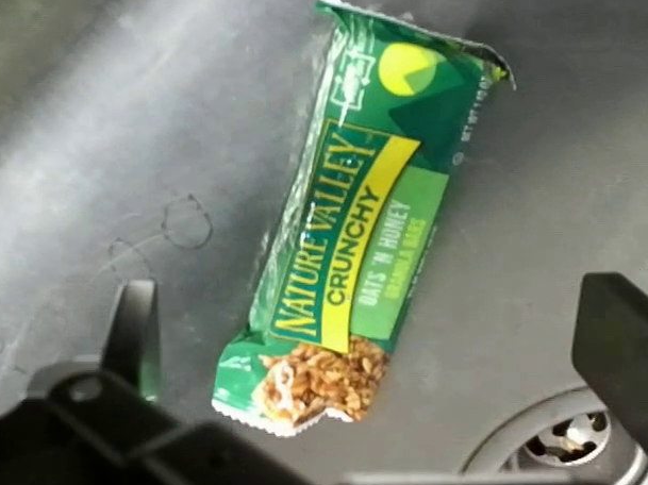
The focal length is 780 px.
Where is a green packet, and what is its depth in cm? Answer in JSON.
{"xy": [410, 77], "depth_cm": 19.3}
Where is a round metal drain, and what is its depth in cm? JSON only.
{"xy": [561, 436], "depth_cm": 25.6}
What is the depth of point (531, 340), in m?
0.24
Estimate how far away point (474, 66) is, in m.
0.19
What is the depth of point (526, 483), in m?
0.10
